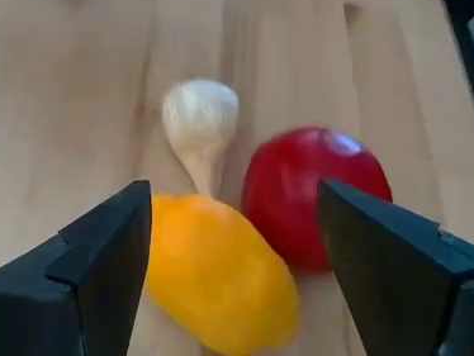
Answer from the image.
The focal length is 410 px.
Scanning the photo bottom row first and moving up, which gets encountered later, the lemon or the white garlic bulb?
=> the white garlic bulb
Ranked by vertical place in the image, with rank 1 nearest the top edge, which of the lemon or the white garlic bulb has the lower-numbered rank?
=> the white garlic bulb
